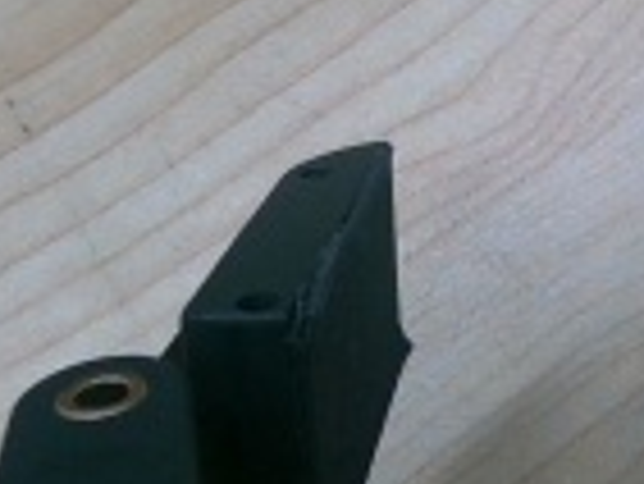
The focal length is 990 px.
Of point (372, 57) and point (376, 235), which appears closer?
point (376, 235)

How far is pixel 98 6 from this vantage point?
0.17 metres

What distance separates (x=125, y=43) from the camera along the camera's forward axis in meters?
0.16

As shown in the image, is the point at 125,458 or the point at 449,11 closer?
the point at 125,458

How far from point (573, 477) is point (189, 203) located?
2.61 inches

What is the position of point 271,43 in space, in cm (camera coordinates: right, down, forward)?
(-0.7, -3.0, 15.6)

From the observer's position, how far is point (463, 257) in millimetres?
130

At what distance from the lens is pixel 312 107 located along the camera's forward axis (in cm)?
14.8

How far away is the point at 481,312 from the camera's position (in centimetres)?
12.6

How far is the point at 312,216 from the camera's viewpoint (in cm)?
9.0

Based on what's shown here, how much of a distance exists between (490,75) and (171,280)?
0.05 metres

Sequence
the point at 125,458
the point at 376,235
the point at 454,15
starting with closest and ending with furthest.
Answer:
the point at 125,458 < the point at 376,235 < the point at 454,15

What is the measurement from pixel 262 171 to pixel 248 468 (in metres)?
0.07

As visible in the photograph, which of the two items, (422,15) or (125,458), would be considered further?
(422,15)

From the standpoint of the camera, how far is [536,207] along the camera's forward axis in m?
0.13

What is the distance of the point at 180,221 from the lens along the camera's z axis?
14.6 cm

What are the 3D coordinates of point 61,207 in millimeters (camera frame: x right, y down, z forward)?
(-36, -5, 153)

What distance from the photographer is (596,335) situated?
120 millimetres

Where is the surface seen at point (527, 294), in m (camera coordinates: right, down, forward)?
(0.026, 0.007, 0.126)

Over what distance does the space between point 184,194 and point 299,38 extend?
0.03 metres

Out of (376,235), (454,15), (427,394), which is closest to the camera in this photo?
(376,235)

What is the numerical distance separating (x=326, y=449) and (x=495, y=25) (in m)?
0.09
